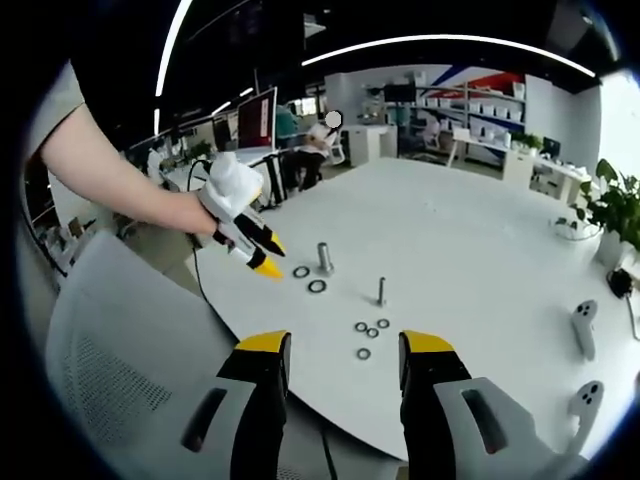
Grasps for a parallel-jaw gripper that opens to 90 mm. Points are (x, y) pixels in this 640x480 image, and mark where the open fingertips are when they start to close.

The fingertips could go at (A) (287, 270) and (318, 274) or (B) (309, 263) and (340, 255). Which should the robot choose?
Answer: B

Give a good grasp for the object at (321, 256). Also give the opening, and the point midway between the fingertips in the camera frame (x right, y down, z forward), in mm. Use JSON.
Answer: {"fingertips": [[312, 258], [336, 258]], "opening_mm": 46, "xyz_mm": [-21, 33, 391]}

